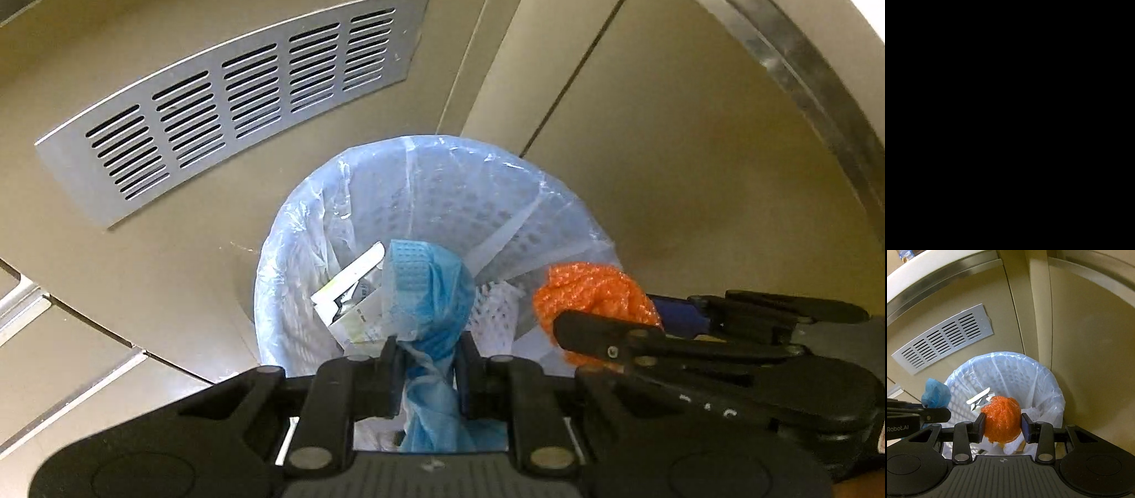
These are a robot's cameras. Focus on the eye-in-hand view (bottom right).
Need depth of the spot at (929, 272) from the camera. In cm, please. 14.4 centimetres.
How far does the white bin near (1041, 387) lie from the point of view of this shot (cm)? 26.3 centimetres.
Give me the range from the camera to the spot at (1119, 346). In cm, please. 11.3 centimetres.
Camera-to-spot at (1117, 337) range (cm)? 10.9 centimetres.
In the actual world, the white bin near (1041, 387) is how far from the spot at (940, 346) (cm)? 22.5 centimetres.
